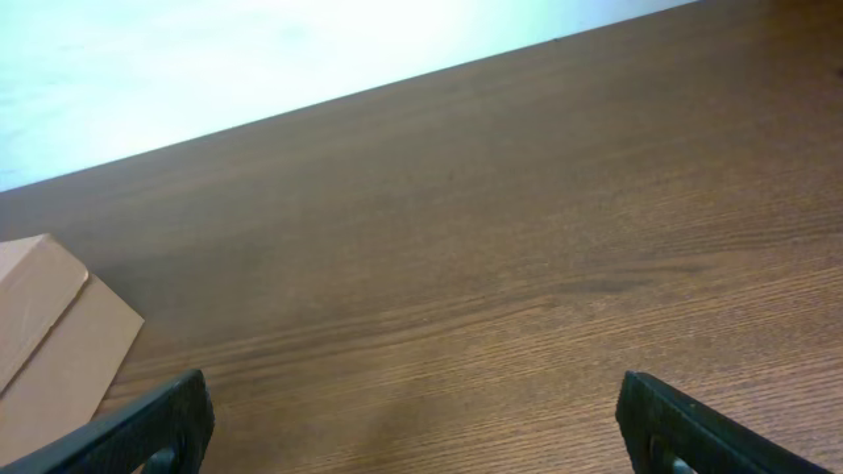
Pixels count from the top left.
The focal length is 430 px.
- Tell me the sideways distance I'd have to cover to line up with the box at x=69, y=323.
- left: 0.230 metres
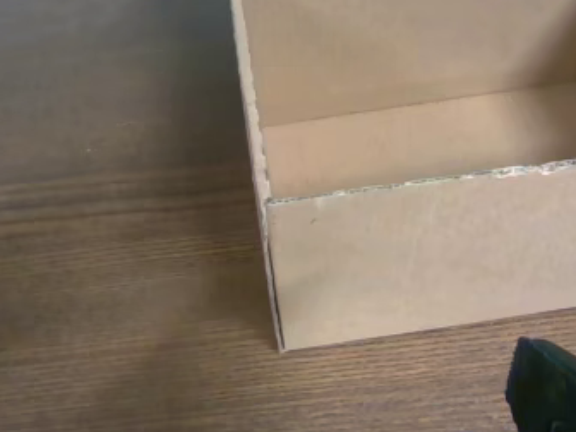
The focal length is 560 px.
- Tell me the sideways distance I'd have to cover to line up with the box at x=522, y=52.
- right: 0.143 metres
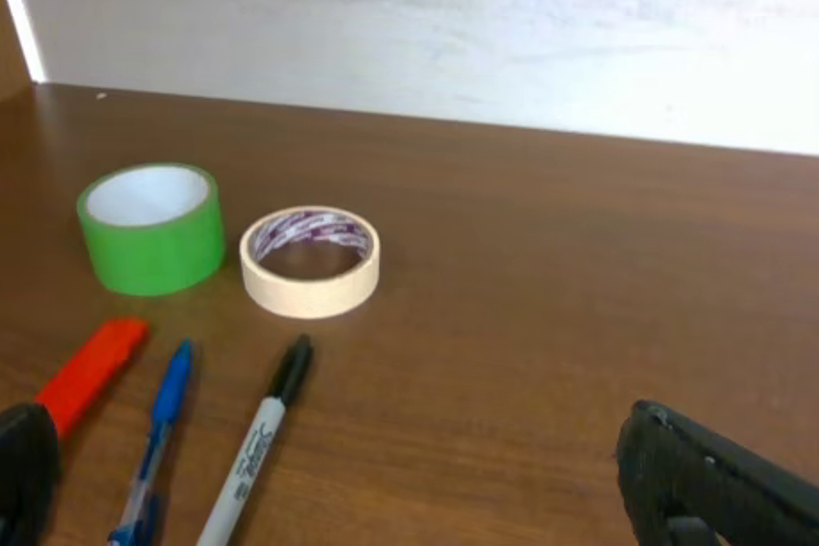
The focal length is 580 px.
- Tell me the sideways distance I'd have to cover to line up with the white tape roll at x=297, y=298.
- left: 0.027 metres
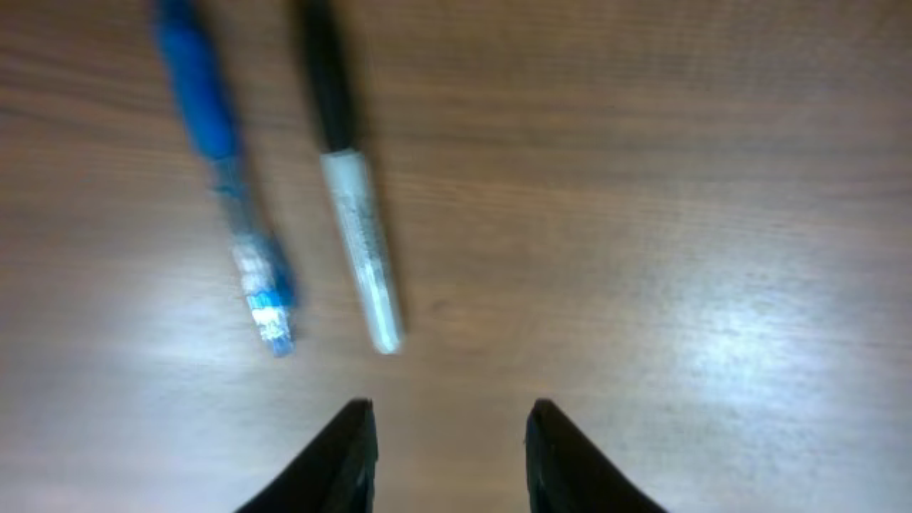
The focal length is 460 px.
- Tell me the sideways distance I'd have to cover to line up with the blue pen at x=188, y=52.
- left: 0.084 metres
